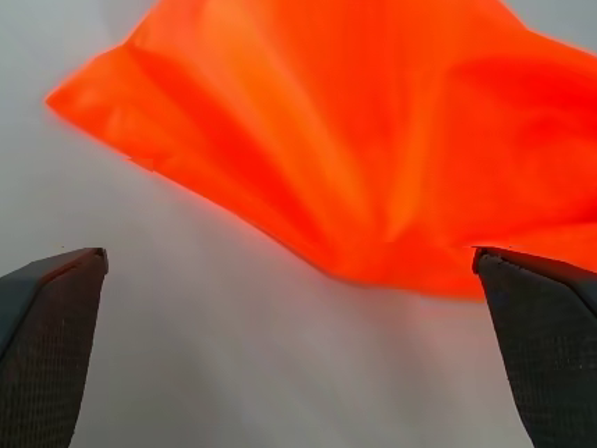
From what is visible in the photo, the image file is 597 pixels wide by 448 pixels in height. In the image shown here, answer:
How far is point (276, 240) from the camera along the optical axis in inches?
5.92

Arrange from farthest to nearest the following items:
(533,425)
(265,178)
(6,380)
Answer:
1. (265,178)
2. (533,425)
3. (6,380)

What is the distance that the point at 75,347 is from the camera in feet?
0.262

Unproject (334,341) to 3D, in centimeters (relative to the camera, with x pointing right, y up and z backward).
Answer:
(0.9, -2.9, -13.8)

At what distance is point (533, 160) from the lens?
0.573 feet

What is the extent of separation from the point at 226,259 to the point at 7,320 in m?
0.080

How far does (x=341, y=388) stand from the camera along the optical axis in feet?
0.430

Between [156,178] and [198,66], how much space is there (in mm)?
36

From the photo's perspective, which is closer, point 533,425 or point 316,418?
point 533,425

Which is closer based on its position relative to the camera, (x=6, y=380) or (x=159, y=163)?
(x=6, y=380)

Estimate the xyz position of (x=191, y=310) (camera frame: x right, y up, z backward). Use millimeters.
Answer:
(-26, -21, -130)

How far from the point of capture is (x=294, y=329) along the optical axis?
0.136m

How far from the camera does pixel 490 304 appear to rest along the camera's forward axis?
0.332 ft

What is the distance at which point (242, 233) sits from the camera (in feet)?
0.482

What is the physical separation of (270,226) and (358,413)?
0.053 m

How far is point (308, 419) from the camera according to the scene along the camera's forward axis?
12.4cm

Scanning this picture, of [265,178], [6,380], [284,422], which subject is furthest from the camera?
[265,178]

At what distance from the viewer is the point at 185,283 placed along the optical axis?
0.134 m

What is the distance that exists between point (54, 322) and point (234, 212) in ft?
0.263

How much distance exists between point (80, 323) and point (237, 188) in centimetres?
7.6

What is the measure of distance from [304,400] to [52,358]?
6.9cm

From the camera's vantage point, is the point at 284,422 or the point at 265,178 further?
the point at 265,178

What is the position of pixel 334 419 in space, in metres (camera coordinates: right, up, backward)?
(0.008, -0.045, -0.126)
